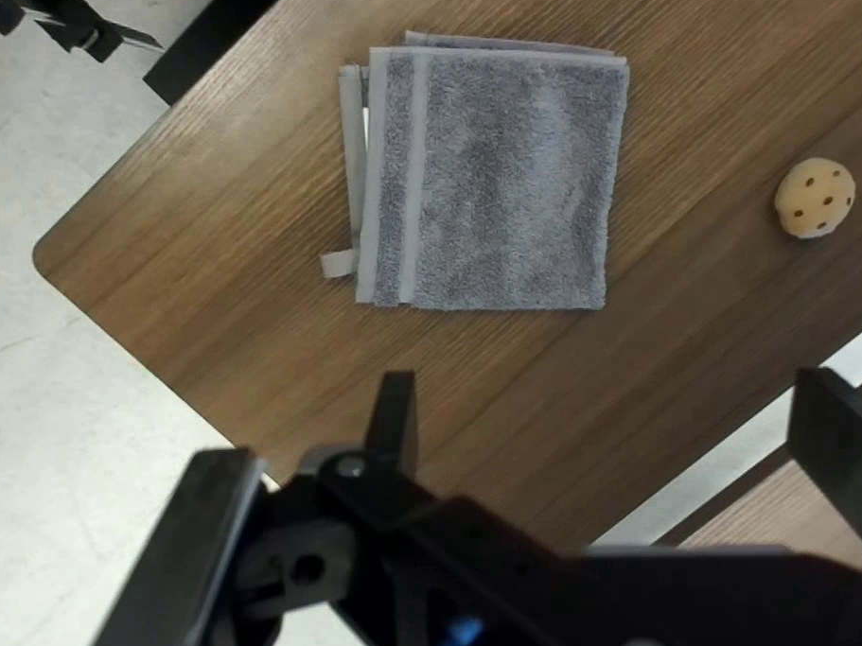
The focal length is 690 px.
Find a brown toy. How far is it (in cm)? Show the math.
Pixel: (816, 194)
Edge pixels: (787, 176), (841, 220)
Size in the image = sqrt((841 - 787)**2 + (220 - 176)**2) = 70 px
True size ~ 4.7 cm
Depth = focal length * true size / size in the image = 690 * 4.7 / 70 = 46.3 cm
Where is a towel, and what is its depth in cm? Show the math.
Pixel: (492, 118)
Edge pixels: (484, 309), (500, 49)
Size in the image = sqrt((500 - 484)**2 + (309 - 49)**2) = 260 px
True size ~ 16.8 cm
Depth = focal length * true size / size in the image = 690 * 16.8 / 260 = 44.6 cm
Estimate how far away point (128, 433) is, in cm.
119.3
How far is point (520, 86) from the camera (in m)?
0.436
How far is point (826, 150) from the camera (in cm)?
48.1
